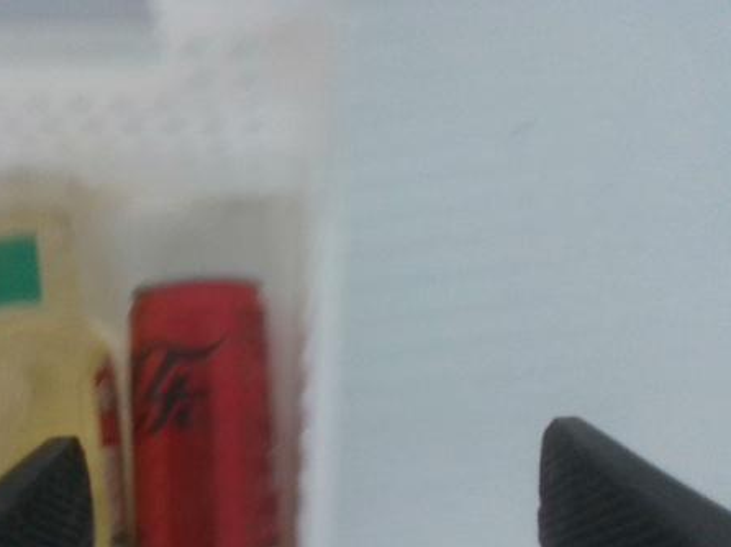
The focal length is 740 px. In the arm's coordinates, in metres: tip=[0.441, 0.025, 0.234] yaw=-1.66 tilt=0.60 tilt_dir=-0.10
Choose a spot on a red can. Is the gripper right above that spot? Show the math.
Red can: at (205, 493)
Spot straight below the gripper: (314, 477)
Error right in the image ≈ -0.037 m
Error up in the image ≈ -0.003 m
Image right, in the arm's axes = (cos(yaw), sin(yaw)) = (cos(-1.66), sin(-1.66)) = (-0.089, -0.996)
Image up, in the arm's axes = (-sin(yaw), cos(yaw)) = (0.996, -0.089)
Move = error right × image right + error up × image up = -0.037 × (-0.089, -0.996) + (-0.003) × (0.996, -0.089) = (0.000, 0.037) m
Target = tip + move = (0.441, 0.025) + (0.000, 0.037) = (0.441, 0.062) m
Distance to move = √(0.000² + 0.037²) = 0.037 m
Lined up (within 0.02 m)? 0.037 ≥ 0.02, so no
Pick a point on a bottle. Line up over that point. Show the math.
Bottle: at (30, 382)
Spot straight below the gripper: (314, 477)
Error right in the image ≈ -0.093 m
Error up in the image ≈ 0.034 m
Image right, in the arm's axes = (cos(yaw), sin(yaw)) = (cos(-1.66), sin(-1.66)) = (-0.089, -0.996)
Image up, in the arm's axes = (-sin(yaw), cos(yaw)) = (0.996, -0.089)
Move = error right × image right + error up × image up = -0.093 × (-0.089, -0.996) + 0.034 × (0.996, -0.089) = (0.042, 0.090) m
Target = tip + move = (0.441, 0.025) + (0.042, 0.090) = (0.483, 0.115) m
Distance to move = √(0.042² + 0.090²) = 0.099 m
Lined up already (within 0.02 m)? 0.099 ≥ 0.02, so no
